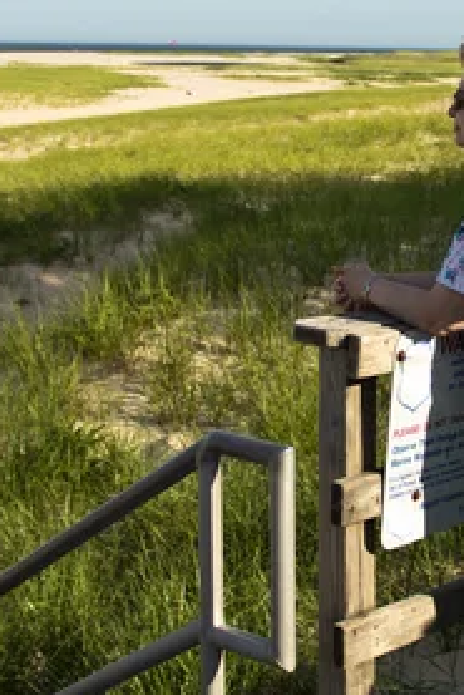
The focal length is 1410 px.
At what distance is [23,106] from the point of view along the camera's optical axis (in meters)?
57.5

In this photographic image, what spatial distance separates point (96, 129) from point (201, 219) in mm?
26650

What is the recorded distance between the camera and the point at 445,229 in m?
12.4

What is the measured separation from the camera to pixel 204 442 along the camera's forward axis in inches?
115

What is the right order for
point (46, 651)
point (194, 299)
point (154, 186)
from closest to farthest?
point (46, 651) < point (194, 299) < point (154, 186)

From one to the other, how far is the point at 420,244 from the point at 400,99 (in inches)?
1778

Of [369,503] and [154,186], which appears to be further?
[154,186]

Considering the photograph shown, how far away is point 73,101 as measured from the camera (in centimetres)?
6011

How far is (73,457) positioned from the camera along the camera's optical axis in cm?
749

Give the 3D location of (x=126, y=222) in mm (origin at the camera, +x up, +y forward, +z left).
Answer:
(1331, 15000, 1115)

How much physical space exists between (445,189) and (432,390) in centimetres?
1284

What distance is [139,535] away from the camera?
6.25 meters

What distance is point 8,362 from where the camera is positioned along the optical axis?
958cm

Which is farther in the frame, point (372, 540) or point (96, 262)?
point (96, 262)

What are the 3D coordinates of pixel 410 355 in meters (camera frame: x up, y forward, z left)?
(-0.02, 3.20, -0.41)

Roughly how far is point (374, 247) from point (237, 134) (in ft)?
75.0

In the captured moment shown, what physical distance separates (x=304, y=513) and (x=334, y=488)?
273cm

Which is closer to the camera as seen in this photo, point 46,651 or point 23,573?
point 23,573

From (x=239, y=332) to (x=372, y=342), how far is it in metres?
6.31

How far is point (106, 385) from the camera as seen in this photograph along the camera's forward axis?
30.6ft

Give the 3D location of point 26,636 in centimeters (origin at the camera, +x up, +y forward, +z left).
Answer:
(-109, 536, 78)

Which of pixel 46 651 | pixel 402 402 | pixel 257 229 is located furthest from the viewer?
pixel 257 229

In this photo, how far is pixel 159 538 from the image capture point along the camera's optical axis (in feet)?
19.8
